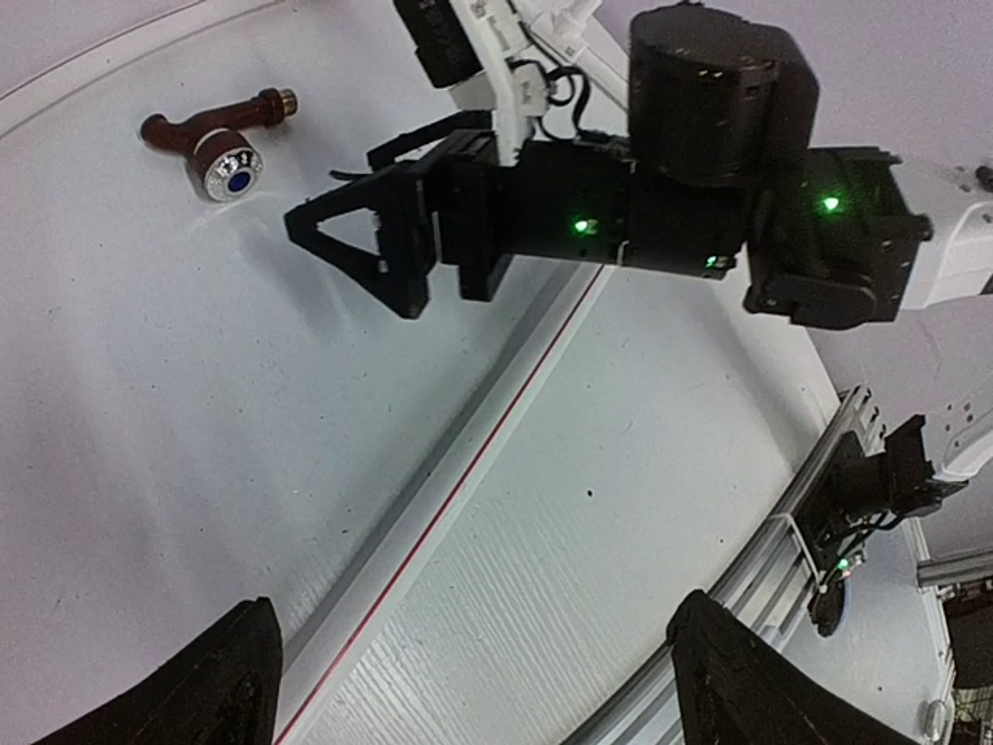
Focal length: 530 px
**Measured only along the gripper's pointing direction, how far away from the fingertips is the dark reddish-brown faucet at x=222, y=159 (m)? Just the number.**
0.232

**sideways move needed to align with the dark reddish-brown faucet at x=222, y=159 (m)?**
0.154 to the left

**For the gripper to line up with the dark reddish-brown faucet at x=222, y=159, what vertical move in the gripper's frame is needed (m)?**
0.079 up

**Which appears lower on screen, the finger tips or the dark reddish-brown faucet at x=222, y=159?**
the finger tips

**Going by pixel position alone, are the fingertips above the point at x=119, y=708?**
yes

